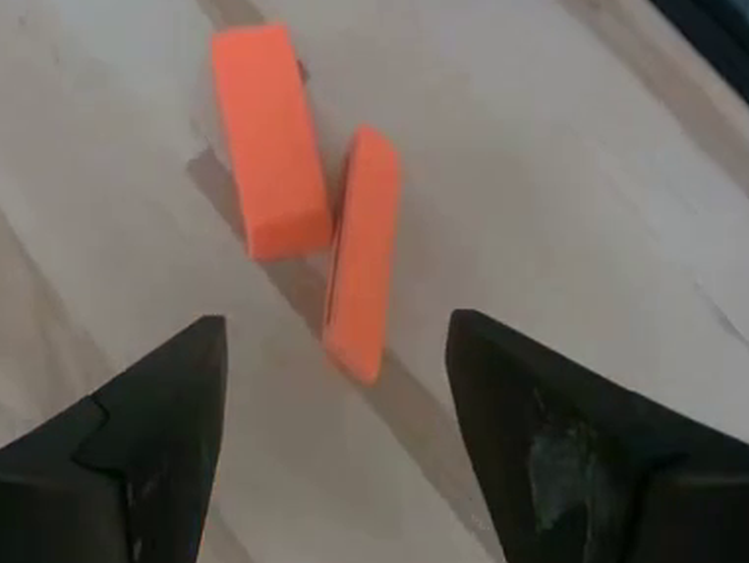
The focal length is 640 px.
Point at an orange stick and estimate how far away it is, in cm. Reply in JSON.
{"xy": [268, 123], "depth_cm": 16.0}
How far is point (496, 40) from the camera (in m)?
0.183
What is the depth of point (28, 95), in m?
0.169
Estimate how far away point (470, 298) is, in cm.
16.6
